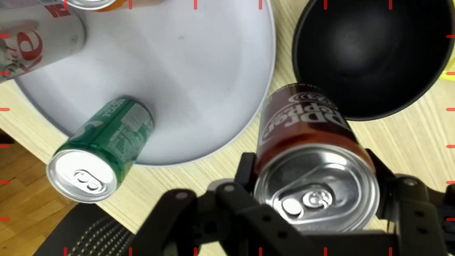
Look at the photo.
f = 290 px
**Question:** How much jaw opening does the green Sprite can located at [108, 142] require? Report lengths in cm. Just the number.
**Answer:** 5.5

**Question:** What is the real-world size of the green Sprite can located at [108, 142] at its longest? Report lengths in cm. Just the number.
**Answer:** 11.1

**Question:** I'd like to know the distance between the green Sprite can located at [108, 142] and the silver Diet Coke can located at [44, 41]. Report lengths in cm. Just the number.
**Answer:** 9.1

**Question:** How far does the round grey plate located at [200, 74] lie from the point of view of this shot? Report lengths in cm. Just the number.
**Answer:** 29.9

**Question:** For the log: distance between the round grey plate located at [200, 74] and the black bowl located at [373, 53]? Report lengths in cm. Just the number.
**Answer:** 16.8

